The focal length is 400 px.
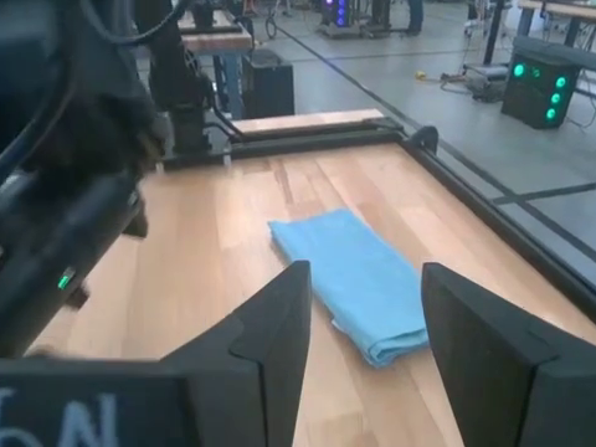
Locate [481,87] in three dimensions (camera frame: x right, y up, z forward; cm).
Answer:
(162.3, 120.4, 346.5)

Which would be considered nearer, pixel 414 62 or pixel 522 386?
pixel 522 386

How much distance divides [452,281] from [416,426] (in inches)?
9.58

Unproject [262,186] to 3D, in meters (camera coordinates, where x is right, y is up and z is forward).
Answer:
(-0.051, 0.055, 0.608)

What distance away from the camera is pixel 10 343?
166 mm

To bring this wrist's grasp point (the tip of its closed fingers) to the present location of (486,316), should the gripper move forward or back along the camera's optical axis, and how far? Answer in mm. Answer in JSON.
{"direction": "back", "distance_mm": 35}

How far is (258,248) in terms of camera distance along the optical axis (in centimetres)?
47.9

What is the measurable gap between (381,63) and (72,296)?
4.80 metres

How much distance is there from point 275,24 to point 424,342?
5.72 metres

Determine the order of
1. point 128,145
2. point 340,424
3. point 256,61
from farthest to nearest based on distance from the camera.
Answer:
point 256,61, point 340,424, point 128,145

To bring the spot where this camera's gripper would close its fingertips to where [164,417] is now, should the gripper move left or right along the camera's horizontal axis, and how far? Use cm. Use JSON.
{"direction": "left", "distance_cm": 3.0}

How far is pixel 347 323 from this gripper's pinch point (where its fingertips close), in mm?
255

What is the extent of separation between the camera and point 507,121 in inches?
121.40

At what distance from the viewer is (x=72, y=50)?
17.6 cm

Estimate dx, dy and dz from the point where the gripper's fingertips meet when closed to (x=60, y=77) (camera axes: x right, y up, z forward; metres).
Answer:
(-0.116, 0.079, 0.065)

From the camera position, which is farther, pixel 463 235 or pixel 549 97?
pixel 549 97

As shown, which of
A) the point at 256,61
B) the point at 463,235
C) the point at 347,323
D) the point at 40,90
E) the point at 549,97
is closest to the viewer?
the point at 40,90

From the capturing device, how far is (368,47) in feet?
16.69

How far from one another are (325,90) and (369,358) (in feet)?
11.97

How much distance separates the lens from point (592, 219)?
1.92 metres

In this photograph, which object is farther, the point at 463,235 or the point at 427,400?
the point at 463,235

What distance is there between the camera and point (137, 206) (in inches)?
9.49

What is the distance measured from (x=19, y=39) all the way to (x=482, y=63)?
4585 mm

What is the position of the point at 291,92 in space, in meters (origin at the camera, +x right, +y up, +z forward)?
(-0.038, 0.811, 2.507)

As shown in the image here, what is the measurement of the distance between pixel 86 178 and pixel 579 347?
21.7 centimetres

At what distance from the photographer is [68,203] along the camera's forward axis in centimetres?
19.9

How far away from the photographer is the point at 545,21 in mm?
3032
